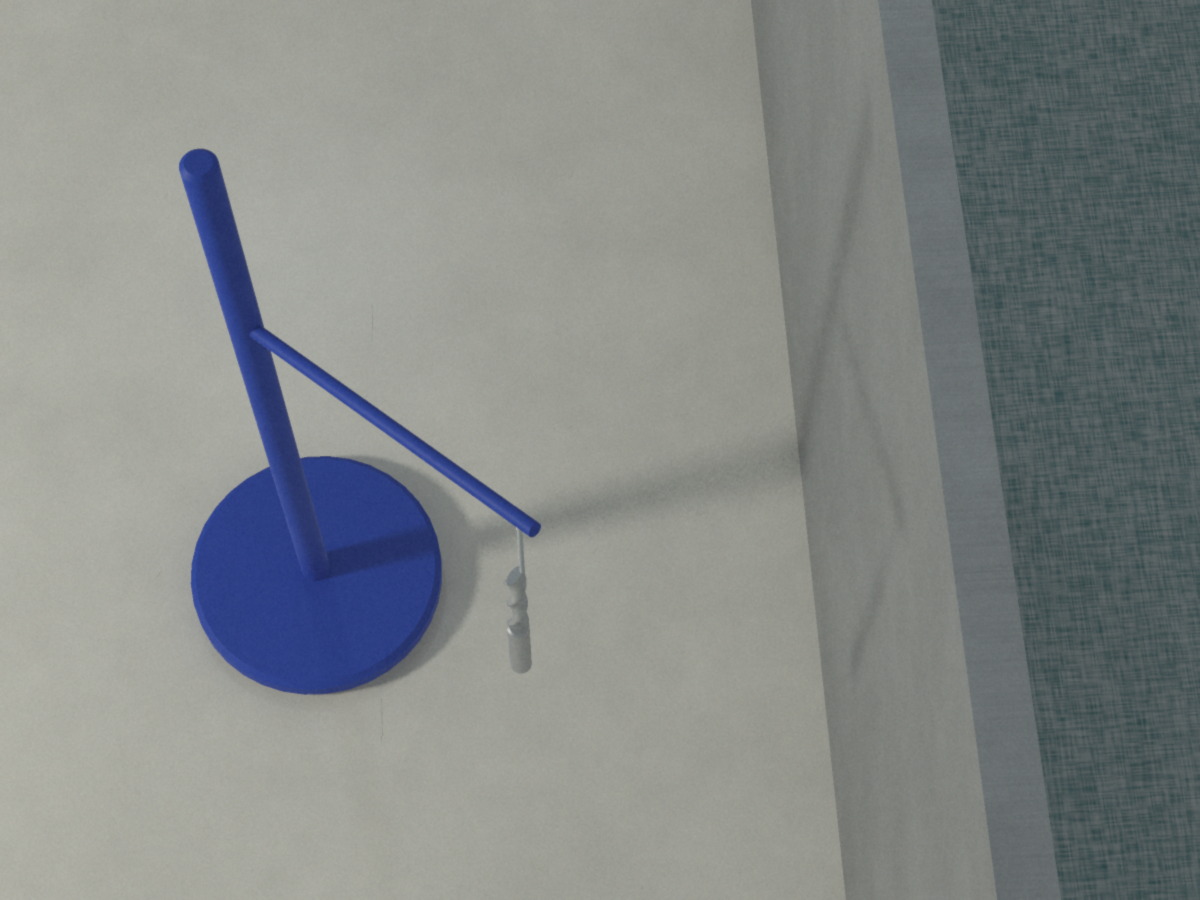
- measured depth of the surface at 390,523: 1166 millimetres
- deeper of the surface at 990,876 and the surface at 778,502: the surface at 778,502
- camera-to-surface at 1142,501 distance: 1912 millimetres
- est. distance the surface at 778,502 to the surface at 544,239: 195 millimetres
